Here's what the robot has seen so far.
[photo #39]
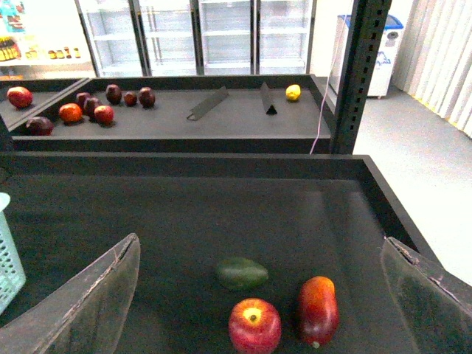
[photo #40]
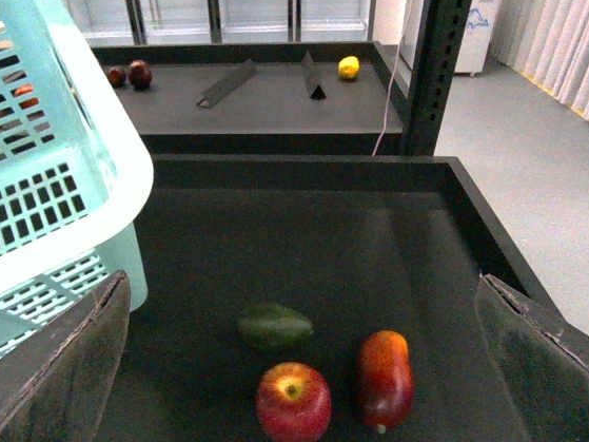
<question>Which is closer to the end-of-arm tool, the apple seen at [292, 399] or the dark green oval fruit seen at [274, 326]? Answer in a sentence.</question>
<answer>Of the apple seen at [292, 399] and the dark green oval fruit seen at [274, 326], the manipulator's fingertips sit nearer to the apple.</answer>
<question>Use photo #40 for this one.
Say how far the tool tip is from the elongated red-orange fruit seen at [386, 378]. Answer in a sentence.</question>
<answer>Distance from the claw tips to the elongated red-orange fruit seen at [386, 378] is estimated at 42 cm.</answer>
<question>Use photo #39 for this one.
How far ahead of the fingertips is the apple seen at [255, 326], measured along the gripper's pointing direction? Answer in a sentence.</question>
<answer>The forward offset of the apple seen at [255, 326] from the gripper's fingertips along the gripper's axis is 19 cm.</answer>
